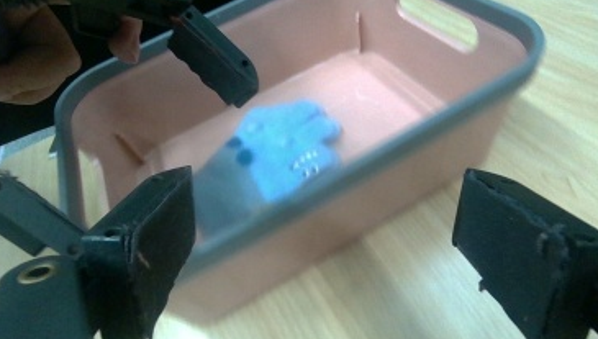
How far is the surface at <256, 289> to the surface at <117, 69>? Give it in inches. ~7.7 inches.
How far does the camera sit from the surface at <536, 33>? Give it in inches. ~7.4 inches.
How far does the surface at <294, 184> lie from the point of view of this shot? Give it in inches. ~9.4 inches.
Please report the distance between the lens and the surface at <256, 289>. Give it in inches. ~8.2 inches.
Does the surface at <117, 69> appear closer to the camera than the surface at <459, 5> in this picture? Reply YES or NO. NO.
Is the surface at <28, 162> less than 24 inches out from the lens? Reply YES or NO. YES.
Is the surface at <344, 225> out past 6 inches from the camera? Reply YES or NO. YES.
